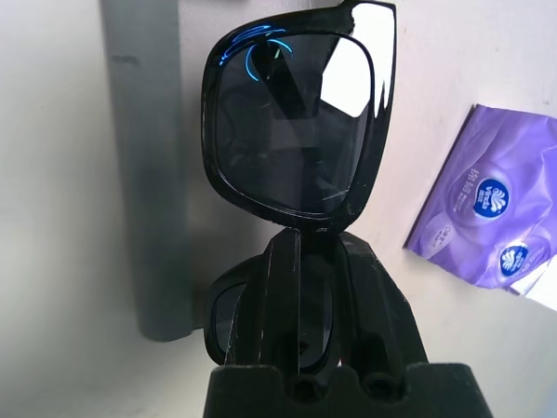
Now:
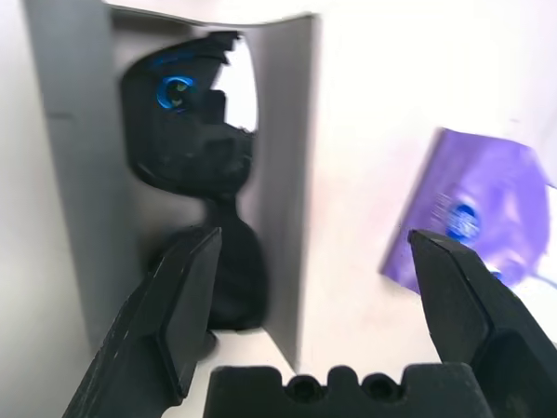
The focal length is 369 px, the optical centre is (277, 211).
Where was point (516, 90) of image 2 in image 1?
[549, 71]
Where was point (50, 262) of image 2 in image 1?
[101, 210]
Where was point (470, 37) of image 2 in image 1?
[509, 12]
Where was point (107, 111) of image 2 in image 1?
[169, 56]
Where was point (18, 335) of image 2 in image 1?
[69, 279]
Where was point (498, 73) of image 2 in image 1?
[533, 51]
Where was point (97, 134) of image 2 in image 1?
[158, 79]
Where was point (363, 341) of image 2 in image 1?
hidden
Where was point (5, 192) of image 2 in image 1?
[65, 136]
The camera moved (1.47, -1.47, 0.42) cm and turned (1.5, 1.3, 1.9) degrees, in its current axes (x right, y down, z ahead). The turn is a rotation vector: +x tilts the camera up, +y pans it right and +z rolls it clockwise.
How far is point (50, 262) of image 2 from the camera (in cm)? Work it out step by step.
Match in image 1: (101, 210)
Lens distortion: small
Without the rotation = (101, 210) rotated by (-1.5, -1.3, -1.9) degrees = (91, 226)
Disparity in x = 91 - 50 = 41 px
Pixels from centre = 91 - 277 = -186 px
Depth = (focal length * move right - pixels from centre * move ahead) / disparity = (369 * 1.47 - (-186) * 0.42) / 41 = (542.43 - (-78.12)) / 41 = 620.55 / 41 = 15.1 cm
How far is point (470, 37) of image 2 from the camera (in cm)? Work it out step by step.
Match in image 1: (509, 12)
Lens distortion: small
Without the rotation = (509, 12) rotated by (-1.5, -1.3, -1.9) degrees = (488, 20)
Disparity in x = 488 - 470 = 18 px
Pixels from centre = 488 - 277 = 211 px
Depth = (focal length * move right - pixels from centre * move ahead) / disparity = (369 * 1.47 - 211 * 0.42) / 18 = (542.43 - 88.62) / 18 = 453.81 / 18 = 25.2 cm
